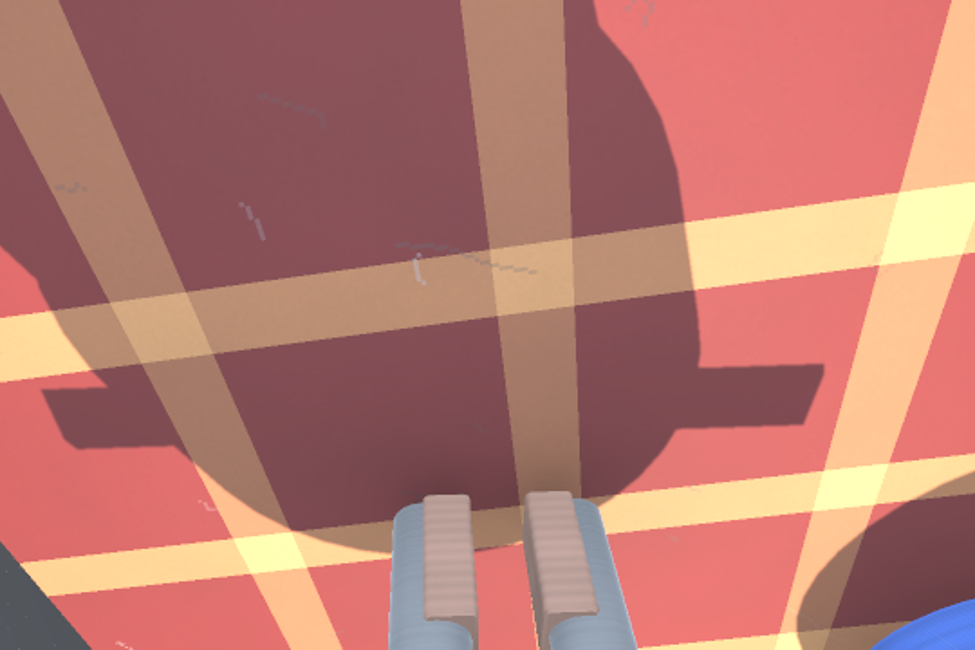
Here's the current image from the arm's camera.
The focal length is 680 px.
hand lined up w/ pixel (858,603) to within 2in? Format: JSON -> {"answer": false}
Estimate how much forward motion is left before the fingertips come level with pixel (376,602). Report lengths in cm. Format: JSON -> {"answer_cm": 0.5}
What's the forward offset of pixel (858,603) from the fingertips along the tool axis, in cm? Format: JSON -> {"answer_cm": 0.5}
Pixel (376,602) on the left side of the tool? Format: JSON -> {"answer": true}
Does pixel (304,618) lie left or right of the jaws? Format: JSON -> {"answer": "left"}
